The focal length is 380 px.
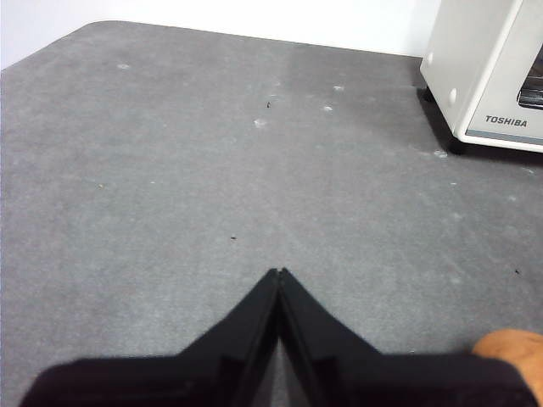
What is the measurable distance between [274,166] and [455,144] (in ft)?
0.678

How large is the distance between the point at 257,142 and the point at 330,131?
0.093m

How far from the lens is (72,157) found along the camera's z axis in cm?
35.9

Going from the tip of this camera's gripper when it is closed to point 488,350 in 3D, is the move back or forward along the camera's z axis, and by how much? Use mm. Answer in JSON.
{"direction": "forward", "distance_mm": 71}

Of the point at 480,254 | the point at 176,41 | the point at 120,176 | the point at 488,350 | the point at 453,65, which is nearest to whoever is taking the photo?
the point at 488,350

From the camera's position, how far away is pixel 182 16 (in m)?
0.684

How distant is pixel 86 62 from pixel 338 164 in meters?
0.385

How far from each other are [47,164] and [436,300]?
34.2cm

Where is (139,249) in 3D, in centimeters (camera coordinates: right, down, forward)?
(-10.0, 3.3, 27.9)

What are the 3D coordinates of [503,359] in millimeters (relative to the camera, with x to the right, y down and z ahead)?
(106, 73, 182)

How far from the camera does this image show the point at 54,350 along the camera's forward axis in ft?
0.708

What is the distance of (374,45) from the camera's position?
0.698 metres

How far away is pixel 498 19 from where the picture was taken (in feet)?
1.126

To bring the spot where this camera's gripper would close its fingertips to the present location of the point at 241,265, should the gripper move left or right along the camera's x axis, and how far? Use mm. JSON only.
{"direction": "left", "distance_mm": 27}

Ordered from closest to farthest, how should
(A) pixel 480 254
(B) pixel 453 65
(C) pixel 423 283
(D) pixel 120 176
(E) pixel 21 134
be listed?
(C) pixel 423 283 → (A) pixel 480 254 → (D) pixel 120 176 → (E) pixel 21 134 → (B) pixel 453 65

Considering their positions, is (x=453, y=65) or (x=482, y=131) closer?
(x=482, y=131)

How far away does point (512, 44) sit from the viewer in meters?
0.337

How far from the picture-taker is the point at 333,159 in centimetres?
39.9

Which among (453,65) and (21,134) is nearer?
(21,134)

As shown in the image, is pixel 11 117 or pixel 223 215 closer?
pixel 223 215

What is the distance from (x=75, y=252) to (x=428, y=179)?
320mm

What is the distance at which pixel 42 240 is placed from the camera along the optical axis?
278 millimetres

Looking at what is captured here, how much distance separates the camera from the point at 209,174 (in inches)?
14.15

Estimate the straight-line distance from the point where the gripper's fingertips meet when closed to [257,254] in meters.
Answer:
0.164

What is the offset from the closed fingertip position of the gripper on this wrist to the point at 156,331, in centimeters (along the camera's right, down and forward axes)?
(-7.3, 4.7, 10.7)

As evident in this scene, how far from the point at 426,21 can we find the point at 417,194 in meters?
0.449

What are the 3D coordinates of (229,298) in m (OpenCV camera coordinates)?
(-0.032, 0.062, 0.253)
